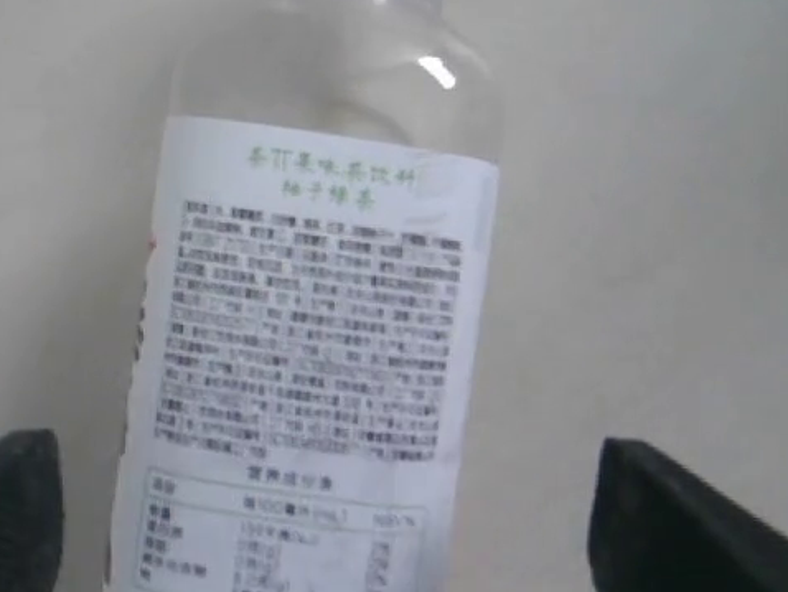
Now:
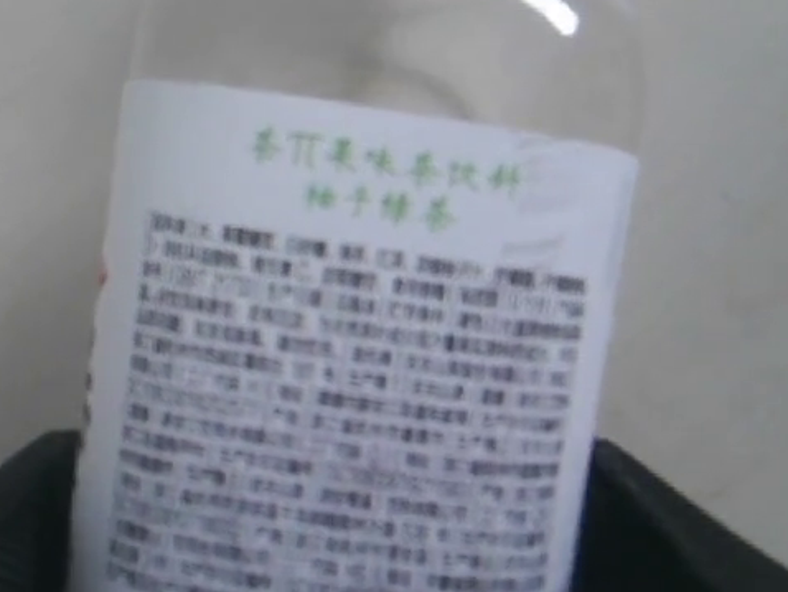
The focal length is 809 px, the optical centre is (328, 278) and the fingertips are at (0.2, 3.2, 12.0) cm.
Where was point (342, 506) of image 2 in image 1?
[306, 386]
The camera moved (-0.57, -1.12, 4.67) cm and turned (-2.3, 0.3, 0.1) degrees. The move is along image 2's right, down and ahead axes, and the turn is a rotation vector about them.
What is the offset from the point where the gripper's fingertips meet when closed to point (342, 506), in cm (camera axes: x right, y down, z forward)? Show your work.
Match in image 1: (306, 386)
Lens distortion: small
Corrected for the turn = (306, 386) rotated by (2.3, -0.3, -0.1) degrees = (302, 353)
Shift in y = 353 - 506 = -153 px
Pixels from centre = 353 - 278 = 75 px
Depth = (focal length * move down - pixels from centre * move ahead) / shift = (809 * (-1.12) - 75 * 4.67) / (-153) = (-906.08 - 350.25) / (-153) = -1256.33 / (-153) = 8.2 cm
Right of the camera = (x - centre x) * depth / focal length = (342 - 328) * 8.2 / 809 = 0.1 cm
Down from the camera = (y - centre y) * depth / focal length = (506 - 278) * 8.2 / 809 = 2.3 cm
Offset = (right, down, depth) - fingertips = (0.1, 2.3, 8.2) - (0.2, 3.2, 12.0) = (-0.1, -0.9, -3.8) cm
Between the fingers? no
